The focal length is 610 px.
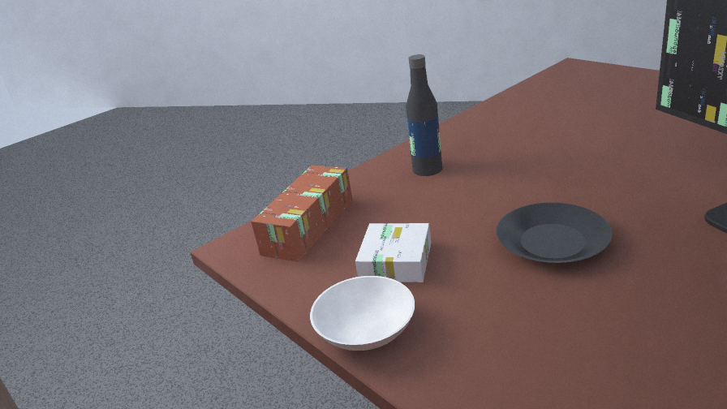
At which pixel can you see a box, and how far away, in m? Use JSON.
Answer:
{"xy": [395, 251], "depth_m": 0.919}

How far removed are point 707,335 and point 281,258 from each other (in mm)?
621

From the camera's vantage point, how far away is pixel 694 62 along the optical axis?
0.96 metres

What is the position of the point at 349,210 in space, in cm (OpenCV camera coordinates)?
(-2.6, 1.1, 112.5)

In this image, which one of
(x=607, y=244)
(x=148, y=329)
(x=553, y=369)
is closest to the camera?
(x=553, y=369)

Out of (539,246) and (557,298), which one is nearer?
(557,298)

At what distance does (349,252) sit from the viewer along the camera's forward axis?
3.295 feet

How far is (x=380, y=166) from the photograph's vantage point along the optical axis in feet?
4.15

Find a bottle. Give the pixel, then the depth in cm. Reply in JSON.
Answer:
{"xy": [423, 122], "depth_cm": 114.4}

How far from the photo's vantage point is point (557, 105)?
1.42 m

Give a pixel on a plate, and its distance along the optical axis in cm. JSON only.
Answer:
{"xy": [554, 232], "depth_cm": 96.6}

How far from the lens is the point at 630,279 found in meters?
0.85

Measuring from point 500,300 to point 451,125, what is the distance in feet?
2.09

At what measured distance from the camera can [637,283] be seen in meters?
0.84

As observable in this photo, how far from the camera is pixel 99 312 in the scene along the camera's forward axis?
2581mm

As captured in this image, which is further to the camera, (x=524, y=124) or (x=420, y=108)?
(x=524, y=124)

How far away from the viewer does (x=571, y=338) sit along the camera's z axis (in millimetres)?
766

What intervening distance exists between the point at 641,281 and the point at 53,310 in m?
2.52

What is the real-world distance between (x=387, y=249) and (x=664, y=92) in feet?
1.80

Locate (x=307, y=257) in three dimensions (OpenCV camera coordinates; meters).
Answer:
(-0.094, 0.088, 1.009)
